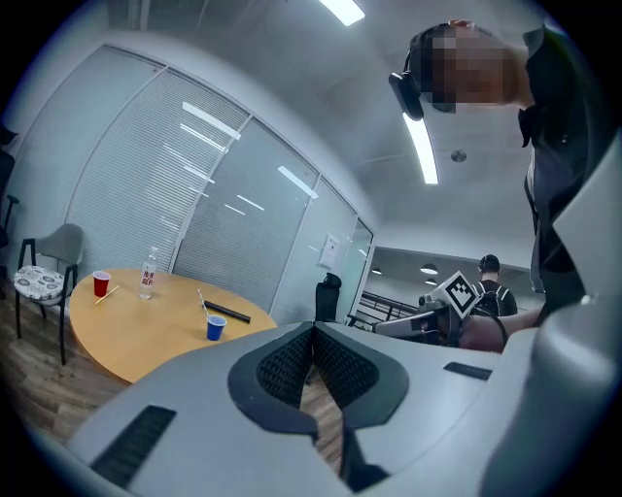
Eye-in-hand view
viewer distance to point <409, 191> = 109.7 inches
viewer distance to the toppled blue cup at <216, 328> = 17.0 inches
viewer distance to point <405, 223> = 112.9 inches
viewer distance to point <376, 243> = 122.4 inches
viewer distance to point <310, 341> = 4.0 inches
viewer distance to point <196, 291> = 30.4 inches
